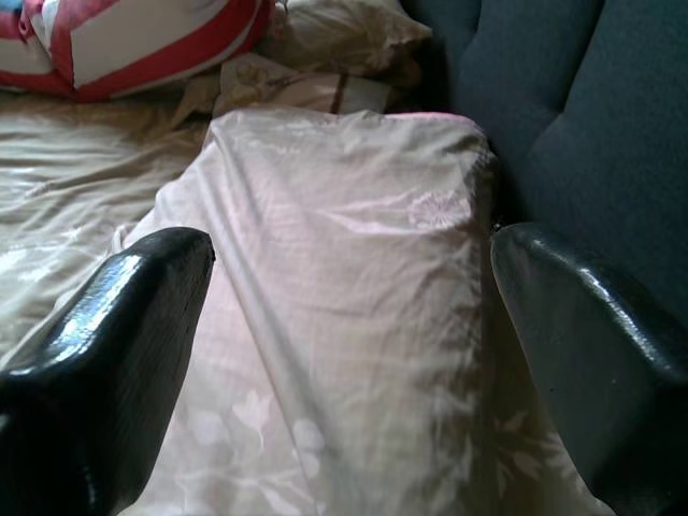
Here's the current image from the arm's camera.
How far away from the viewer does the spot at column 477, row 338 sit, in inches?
12.5
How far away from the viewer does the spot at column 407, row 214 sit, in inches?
15.7
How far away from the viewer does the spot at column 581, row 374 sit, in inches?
2.8
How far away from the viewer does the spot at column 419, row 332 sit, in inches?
11.7
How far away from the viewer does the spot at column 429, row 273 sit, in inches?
13.4
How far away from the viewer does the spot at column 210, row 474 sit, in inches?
9.1
